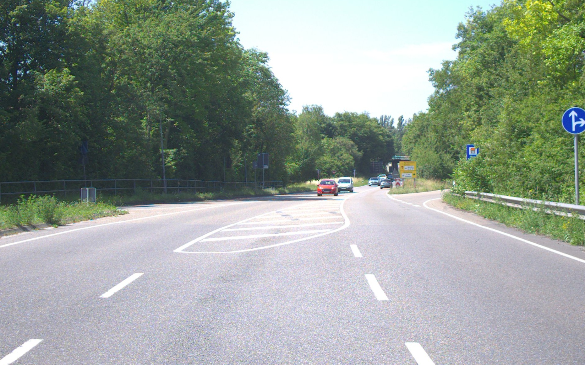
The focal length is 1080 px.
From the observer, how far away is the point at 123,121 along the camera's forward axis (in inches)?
2476

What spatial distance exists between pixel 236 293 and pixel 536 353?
4.79m

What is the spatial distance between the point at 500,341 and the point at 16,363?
4.08 m

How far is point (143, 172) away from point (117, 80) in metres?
5.76

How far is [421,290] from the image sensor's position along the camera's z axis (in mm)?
13326

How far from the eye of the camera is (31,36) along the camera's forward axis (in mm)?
56453

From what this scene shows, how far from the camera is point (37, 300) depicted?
12.0 metres

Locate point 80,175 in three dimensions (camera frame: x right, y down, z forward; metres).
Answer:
(-11.26, -0.40, 57.14)

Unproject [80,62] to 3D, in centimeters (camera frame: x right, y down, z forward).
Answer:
(-1138, -644, 5788)

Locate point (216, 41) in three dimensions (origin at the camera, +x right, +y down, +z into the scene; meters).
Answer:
(-4.92, -9.18, 70.23)

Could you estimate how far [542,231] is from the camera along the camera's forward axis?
81.3 ft

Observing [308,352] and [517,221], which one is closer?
[308,352]

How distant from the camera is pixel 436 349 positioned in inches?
355

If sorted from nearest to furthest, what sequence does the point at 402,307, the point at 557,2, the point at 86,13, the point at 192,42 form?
the point at 402,307 → the point at 557,2 → the point at 86,13 → the point at 192,42

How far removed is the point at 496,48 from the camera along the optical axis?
55.1 metres

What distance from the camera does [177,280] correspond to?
14.3 metres

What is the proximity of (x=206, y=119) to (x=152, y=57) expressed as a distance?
950 centimetres

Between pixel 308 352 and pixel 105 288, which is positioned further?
pixel 105 288

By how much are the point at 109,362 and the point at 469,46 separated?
55.8 meters

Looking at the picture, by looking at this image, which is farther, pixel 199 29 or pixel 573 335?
pixel 199 29

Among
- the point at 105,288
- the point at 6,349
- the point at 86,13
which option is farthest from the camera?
the point at 86,13

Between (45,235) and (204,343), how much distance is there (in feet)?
49.6

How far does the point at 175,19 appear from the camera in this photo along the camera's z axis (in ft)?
215
